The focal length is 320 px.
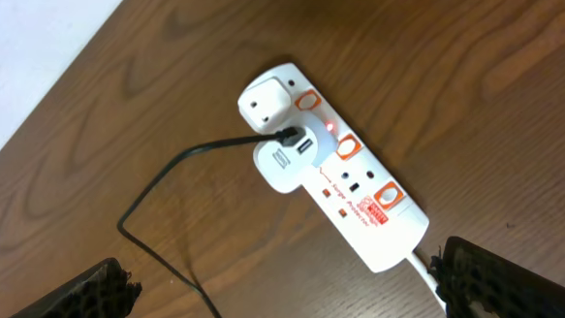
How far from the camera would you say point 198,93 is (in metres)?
0.348

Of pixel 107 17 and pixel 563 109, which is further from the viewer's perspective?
pixel 107 17

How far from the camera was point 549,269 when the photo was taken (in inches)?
10.10

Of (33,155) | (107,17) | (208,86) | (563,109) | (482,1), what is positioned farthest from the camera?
(33,155)

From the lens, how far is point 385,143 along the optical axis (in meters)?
0.294

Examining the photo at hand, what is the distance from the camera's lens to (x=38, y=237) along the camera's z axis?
1.379 ft

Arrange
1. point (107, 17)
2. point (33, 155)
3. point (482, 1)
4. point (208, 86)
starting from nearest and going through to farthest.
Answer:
point (482, 1) < point (208, 86) < point (107, 17) < point (33, 155)

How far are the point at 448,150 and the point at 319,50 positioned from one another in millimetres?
151

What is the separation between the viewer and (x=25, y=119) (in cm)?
42.7

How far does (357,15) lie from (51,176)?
1.414 feet

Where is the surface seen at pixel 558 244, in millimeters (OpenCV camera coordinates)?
(219, 68, 255)

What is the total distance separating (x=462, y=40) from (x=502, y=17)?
1.32 inches

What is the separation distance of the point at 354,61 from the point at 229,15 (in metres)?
0.145

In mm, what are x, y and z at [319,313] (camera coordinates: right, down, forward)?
(36, 153, 310)

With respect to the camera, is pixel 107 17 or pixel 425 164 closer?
pixel 425 164

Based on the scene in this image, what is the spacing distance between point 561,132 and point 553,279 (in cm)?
11.7

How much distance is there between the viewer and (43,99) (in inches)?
16.44

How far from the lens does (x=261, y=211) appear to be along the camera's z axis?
1.073 ft

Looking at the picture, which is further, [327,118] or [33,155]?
[33,155]

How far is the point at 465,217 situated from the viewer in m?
0.274

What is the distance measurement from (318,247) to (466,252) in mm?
237

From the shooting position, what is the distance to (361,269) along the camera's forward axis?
0.298m

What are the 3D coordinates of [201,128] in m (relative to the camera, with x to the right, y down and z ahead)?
(-0.091, -0.034, 0.348)
